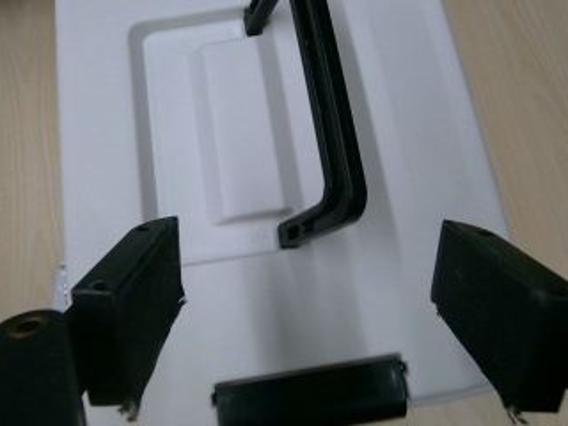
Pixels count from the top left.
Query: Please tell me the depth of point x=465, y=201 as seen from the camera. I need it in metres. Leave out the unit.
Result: 0.153
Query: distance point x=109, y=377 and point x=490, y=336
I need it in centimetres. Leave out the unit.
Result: 7.5
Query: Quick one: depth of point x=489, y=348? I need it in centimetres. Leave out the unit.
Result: 8.2
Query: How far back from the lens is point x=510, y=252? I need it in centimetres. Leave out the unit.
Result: 8.2
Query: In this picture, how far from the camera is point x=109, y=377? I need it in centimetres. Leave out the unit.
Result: 6.9
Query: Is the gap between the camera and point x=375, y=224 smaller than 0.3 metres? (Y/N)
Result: Y
